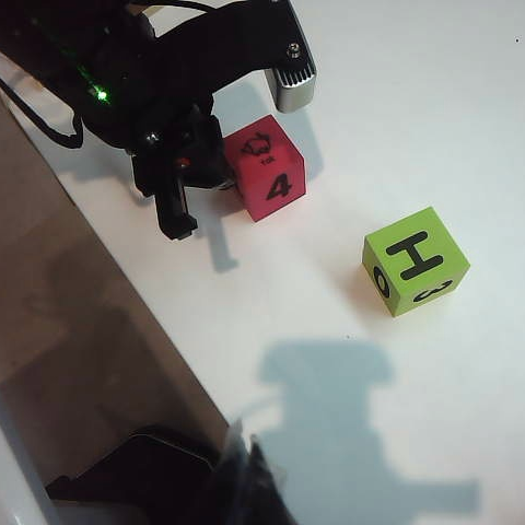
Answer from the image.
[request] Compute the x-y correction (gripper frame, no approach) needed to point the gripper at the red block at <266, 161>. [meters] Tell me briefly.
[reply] You'd move 0.017 m left and 0.047 m down.
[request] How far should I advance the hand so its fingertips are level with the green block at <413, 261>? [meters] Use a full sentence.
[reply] The axial distance from the jaws to the green block at <413, 261> is 0.221 m.
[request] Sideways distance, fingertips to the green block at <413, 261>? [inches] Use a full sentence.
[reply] With respect to the gripper tips, the lateral displacement of the green block at <413, 261> is 3.3 in right.
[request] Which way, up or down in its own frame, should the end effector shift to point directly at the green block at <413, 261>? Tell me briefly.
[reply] Shift down.
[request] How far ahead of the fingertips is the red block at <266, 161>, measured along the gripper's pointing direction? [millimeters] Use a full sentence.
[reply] Along the tool axis, the red block at <266, 161> sits beyond the tool tip by 289 mm.
